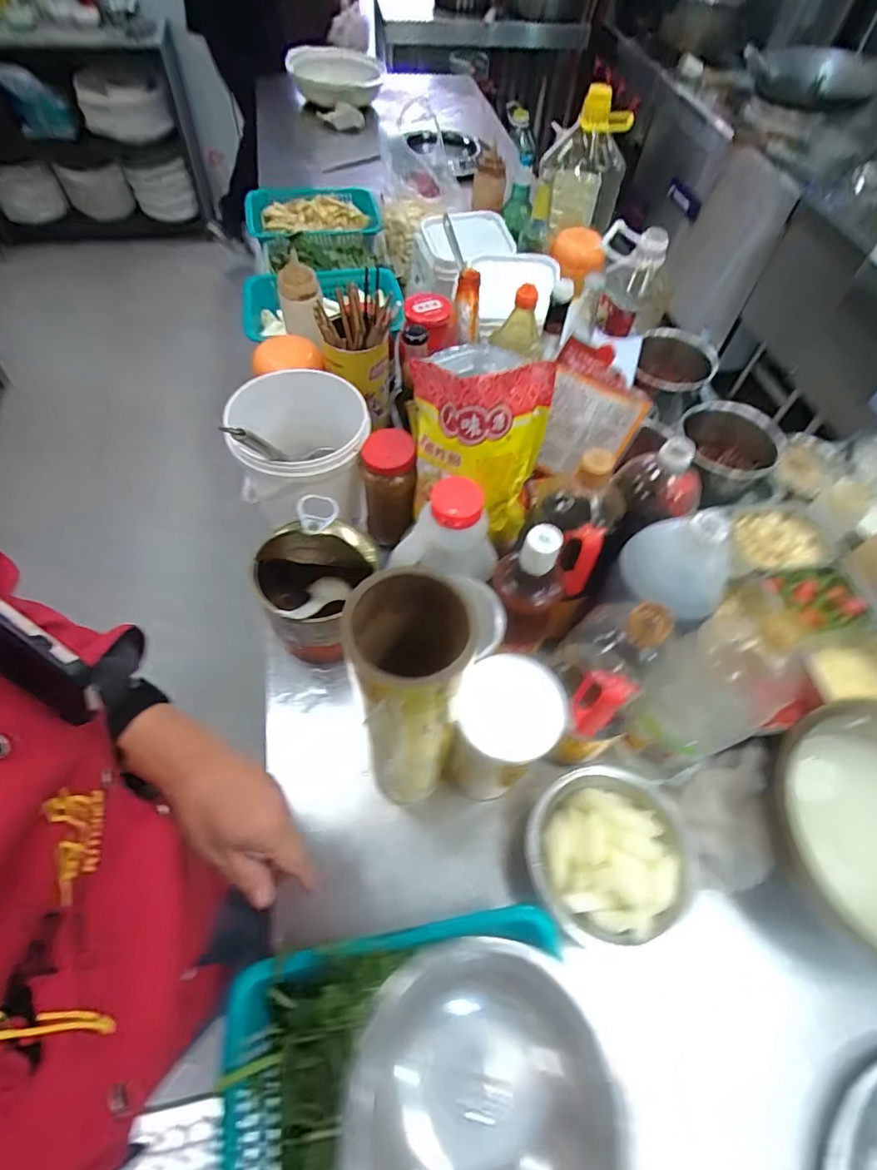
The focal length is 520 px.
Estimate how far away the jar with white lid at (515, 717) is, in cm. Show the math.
Edges: (498, 652), (498, 798)
Real size ≈ 15.7 cm
Size in the image = 798 - 652 = 146 px
Depth = focal length · real size / size in the image = 520 · 15.7 / 146 = 55.9 cm
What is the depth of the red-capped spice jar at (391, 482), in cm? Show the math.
Edges: (387, 428), (391, 549)
Real size ≈ 17.0 cm
Size in the image = √((391 - 387)² + (549 - 428)²) = 121 px
Depth = focal length · real size / size in the image = 520 · 17.0 / 121 = 73.1 cm
